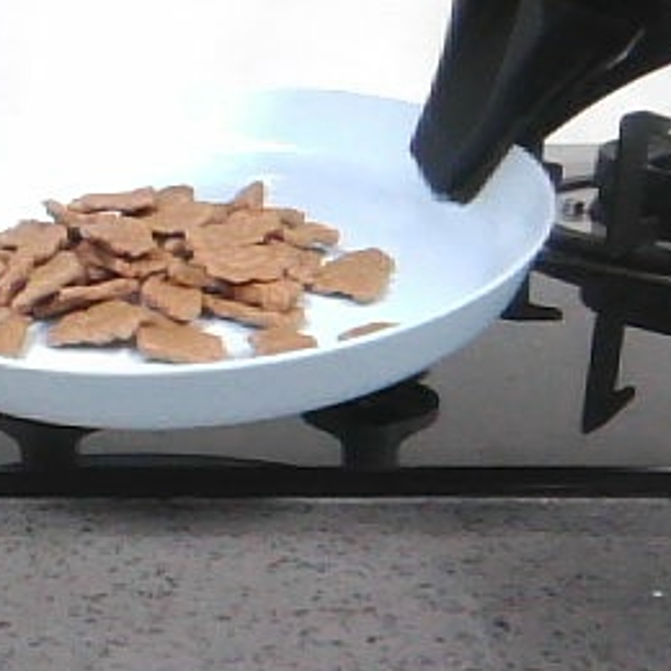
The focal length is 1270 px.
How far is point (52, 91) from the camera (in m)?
0.775
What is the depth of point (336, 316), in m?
0.301
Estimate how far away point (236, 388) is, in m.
0.253
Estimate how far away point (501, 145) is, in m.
0.335
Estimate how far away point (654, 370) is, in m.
0.515
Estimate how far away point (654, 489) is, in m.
0.311
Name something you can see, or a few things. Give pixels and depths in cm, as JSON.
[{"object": "brown meat slices pile", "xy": [200, 274], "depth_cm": 30.2}]
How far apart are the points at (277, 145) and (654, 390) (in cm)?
20.1
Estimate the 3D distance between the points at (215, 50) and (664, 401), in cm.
39.1
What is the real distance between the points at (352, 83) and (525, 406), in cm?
35.4
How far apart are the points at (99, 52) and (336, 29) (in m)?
0.143
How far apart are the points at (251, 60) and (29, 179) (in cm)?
41.6
